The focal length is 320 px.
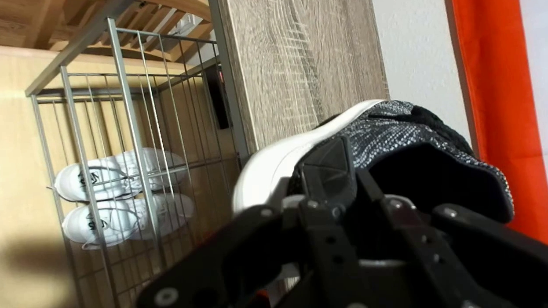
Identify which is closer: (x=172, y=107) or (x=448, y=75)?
(x=448, y=75)

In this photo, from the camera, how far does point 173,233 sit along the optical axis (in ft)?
2.898

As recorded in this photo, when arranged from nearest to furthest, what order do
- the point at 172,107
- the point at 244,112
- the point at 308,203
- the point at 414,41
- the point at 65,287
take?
the point at 308,203, the point at 244,112, the point at 65,287, the point at 414,41, the point at 172,107

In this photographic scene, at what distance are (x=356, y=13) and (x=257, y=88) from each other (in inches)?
9.42

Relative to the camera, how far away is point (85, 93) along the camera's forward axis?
0.753 m

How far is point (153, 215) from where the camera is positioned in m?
0.427

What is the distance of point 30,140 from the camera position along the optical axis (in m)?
0.678

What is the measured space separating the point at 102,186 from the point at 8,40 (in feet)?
3.419

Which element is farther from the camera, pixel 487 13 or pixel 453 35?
pixel 453 35

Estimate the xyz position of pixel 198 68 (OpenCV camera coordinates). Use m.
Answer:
(-0.176, -0.198, 0.749)

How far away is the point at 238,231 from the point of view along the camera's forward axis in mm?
109

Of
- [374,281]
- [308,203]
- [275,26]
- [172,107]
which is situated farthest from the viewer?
[172,107]

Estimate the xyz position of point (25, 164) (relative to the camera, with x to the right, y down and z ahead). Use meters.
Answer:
(-0.510, 0.022, 0.668)

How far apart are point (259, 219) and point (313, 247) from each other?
27mm

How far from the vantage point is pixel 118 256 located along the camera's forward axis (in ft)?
2.567

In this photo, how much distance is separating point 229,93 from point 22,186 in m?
0.623

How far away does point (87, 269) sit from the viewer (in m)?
0.731

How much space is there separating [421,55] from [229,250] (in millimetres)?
838

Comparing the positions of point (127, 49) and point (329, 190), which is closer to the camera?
point (329, 190)

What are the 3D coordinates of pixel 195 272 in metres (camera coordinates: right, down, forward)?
(-0.022, 0.033, 0.090)

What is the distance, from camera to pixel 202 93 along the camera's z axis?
1.022 meters

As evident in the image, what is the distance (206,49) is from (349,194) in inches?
48.41

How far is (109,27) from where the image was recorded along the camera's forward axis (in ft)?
1.317
